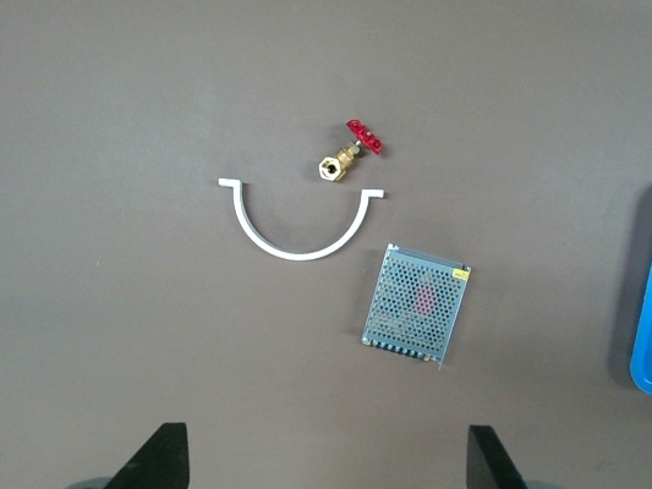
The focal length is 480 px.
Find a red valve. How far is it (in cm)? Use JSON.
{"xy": [366, 137], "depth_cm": 53.5}
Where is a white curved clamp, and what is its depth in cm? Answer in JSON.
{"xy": [235, 183], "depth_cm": 56.6}
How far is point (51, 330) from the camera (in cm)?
61.8
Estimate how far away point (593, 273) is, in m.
0.59
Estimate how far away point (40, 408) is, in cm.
63.1
